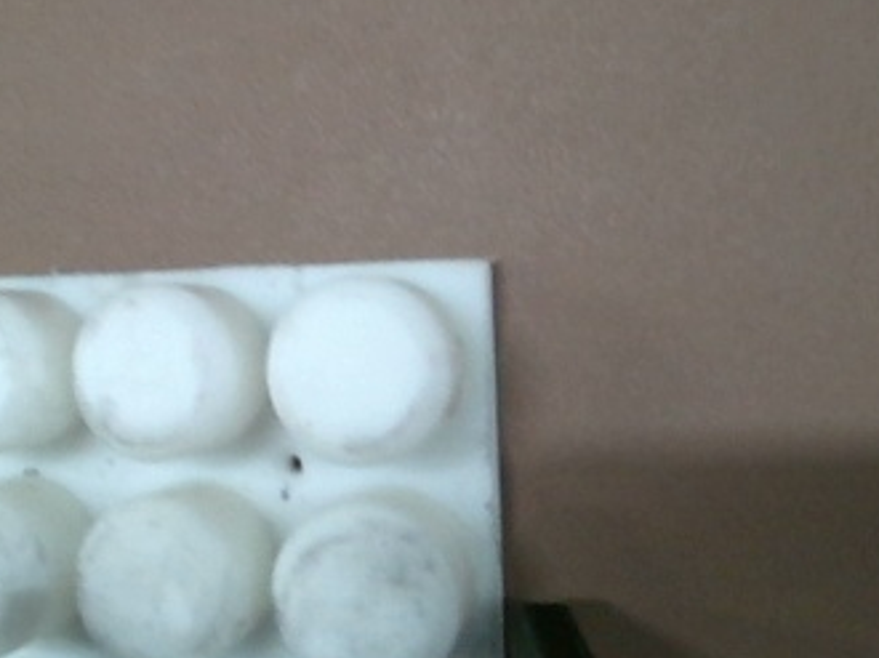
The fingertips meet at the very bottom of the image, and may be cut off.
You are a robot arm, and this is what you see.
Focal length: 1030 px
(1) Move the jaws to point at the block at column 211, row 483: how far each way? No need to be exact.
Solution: Left by 8 mm, then up by 24 mm
